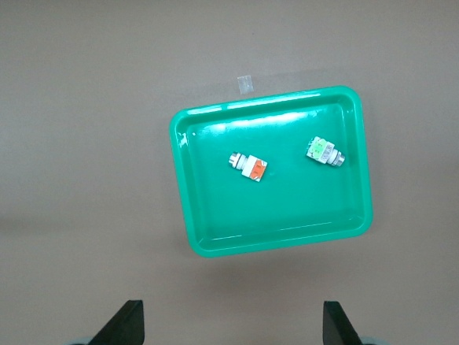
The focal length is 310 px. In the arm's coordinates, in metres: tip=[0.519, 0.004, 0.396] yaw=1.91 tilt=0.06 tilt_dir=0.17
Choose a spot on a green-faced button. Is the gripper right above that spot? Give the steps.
Green-faced button: at (324, 152)
Where the gripper would land: (250, 194)
Error right in the picture ≈ 0.131 m
Error up in the picture ≈ 0.075 m
Picture right, in the arm's axes = (cos(yaw), sin(yaw)) = (cos(1.91), sin(1.91)) = (-0.333, 0.943)
Picture up, in the arm's axes = (-sin(yaw), cos(yaw)) = (-0.943, -0.333)
Move = error right × picture right + error up × picture up = 0.131 × (-0.333, 0.943) + 0.075 × (-0.943, -0.333) = (-0.114, 0.099) m
Target = tip + move = (0.519, 0.004) + (-0.114, 0.099) = (0.405, 0.103) m
Distance to move = √((-0.114)² + 0.099²) = 0.151 m
Lined up (within 0.02 m)? 0.151 ≥ 0.02, so no
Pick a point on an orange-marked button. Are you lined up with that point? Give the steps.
Orange-marked button: at (251, 167)
Where the gripper would land: (250, 194)
Error right in the picture ≈ 0.004 m
Error up in the picture ≈ 0.051 m
Picture right, in the arm's axes = (cos(yaw), sin(yaw)) = (cos(1.91), sin(1.91)) = (-0.333, 0.943)
Picture up, in the arm's axes = (-sin(yaw), cos(yaw)) = (-0.943, -0.333)
Move = error right × picture right + error up × picture up = 0.004 × (-0.333, 0.943) + 0.051 × (-0.943, -0.333) = (-0.049, -0.013) m
Target = tip + move = (0.519, 0.004) + (-0.049, -0.013) = (0.470, -0.009) m
Distance to move = √((-0.049)² + (-0.013)²) = 0.051 m
Lined up (within 0.02 m)? 0.051 ≥ 0.02, so no
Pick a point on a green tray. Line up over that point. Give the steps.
Green tray: at (275, 220)
Where the gripper would land: (250, 194)
Error right in the picture ≈ 0.045 m
Error up in the picture ≈ -0.052 m
Picture right, in the arm's axes = (cos(yaw), sin(yaw)) = (cos(1.91), sin(1.91)) = (-0.333, 0.943)
Picture up, in the arm's axes = (-sin(yaw), cos(yaw)) = (-0.943, -0.333)
Move = error right × picture right + error up × picture up = 0.045 × (-0.333, 0.943) + (-0.052) × (-0.943, -0.333) = (0.034, 0.060) m
Target = tip + move = (0.519, 0.004) + (0.034, 0.060) = (0.553, 0.064) m
Distance to move = √(0.034² + 0.060²) = 0.069 m
Lined up before moving (within 0.02 m)? 0.069 ≥ 0.02, so no
